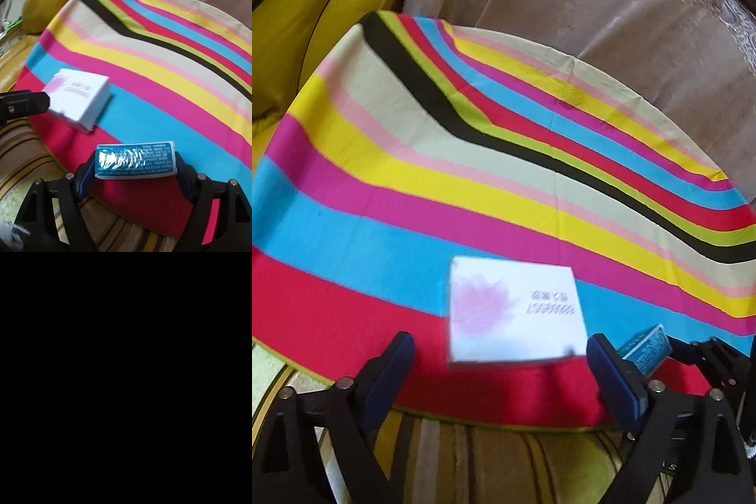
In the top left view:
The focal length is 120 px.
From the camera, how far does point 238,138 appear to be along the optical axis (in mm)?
129

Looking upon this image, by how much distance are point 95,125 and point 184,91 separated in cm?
14.4

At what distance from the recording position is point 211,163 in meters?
0.12

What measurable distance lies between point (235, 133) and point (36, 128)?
1.066ft

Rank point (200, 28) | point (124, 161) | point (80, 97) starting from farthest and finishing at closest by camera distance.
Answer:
1. point (200, 28)
2. point (80, 97)
3. point (124, 161)

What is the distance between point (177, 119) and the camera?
0.15m

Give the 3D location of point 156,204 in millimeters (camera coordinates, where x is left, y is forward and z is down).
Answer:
(-31, 106, 86)

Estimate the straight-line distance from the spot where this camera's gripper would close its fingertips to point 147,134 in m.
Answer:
0.03

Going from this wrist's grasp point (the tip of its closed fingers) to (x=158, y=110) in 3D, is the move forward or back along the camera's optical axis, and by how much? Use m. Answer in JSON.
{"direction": "forward", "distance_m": 0.025}

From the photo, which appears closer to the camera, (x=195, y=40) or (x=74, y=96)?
(x=74, y=96)

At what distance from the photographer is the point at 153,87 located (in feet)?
0.57

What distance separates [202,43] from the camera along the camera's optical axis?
0.27 metres

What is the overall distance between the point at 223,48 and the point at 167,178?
464 millimetres

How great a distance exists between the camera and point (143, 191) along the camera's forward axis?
0.11 metres

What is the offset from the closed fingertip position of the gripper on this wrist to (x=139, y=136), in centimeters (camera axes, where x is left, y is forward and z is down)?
(-0.4, 1.1, -1.9)

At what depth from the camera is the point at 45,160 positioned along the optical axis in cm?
12.3

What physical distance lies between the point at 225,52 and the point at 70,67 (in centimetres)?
47.6

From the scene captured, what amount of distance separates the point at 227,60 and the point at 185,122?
1.064 ft

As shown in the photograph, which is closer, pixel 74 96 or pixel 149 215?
pixel 149 215

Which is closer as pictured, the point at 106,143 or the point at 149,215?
the point at 149,215

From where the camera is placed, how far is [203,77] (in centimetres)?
18.9

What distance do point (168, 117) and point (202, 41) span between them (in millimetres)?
365

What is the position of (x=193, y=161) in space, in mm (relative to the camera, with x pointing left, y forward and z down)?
(-80, 123, 44)

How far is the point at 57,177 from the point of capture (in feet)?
0.38

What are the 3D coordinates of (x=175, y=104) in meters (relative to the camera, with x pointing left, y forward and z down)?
(-0.072, 0.159, -0.031)

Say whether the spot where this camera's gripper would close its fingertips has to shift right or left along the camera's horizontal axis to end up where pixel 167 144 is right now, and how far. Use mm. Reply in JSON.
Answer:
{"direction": "right", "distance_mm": 24}

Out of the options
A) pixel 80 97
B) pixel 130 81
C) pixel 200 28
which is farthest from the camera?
pixel 200 28
